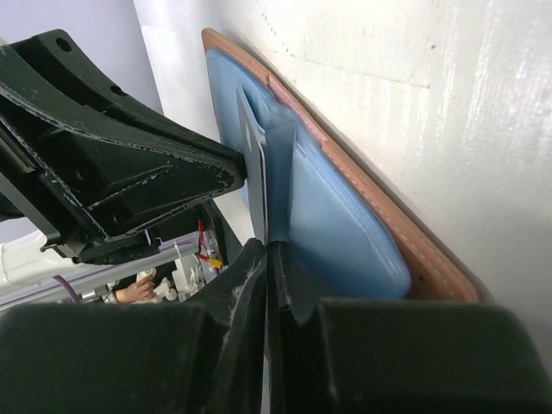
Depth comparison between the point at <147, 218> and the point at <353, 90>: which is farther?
The point at <147, 218>.

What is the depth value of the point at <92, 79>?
177 mm.

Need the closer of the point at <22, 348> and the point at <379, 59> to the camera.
The point at <22, 348>.

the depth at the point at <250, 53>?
148 mm.

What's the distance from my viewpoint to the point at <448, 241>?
74 mm.

